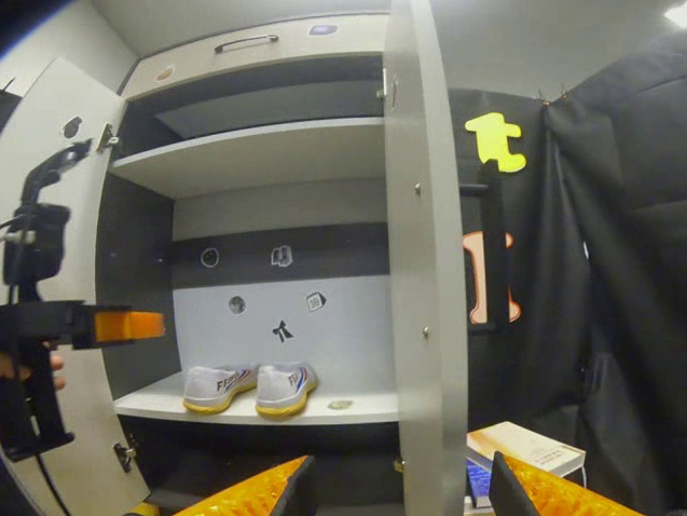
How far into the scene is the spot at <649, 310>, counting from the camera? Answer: Roughly 58.4 cm
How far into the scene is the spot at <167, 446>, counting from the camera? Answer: Roughly 53.0 cm
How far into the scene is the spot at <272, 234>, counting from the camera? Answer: Roughly 73.9 cm
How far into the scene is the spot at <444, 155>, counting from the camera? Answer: Roughly 17.3 cm
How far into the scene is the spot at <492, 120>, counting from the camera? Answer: Roughly 109.2 cm
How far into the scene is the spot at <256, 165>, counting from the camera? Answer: Roughly 61.4 cm
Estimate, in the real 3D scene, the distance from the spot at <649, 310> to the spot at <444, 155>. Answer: Roughly 81.4 cm
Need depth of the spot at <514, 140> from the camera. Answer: Roughly 106.9 cm
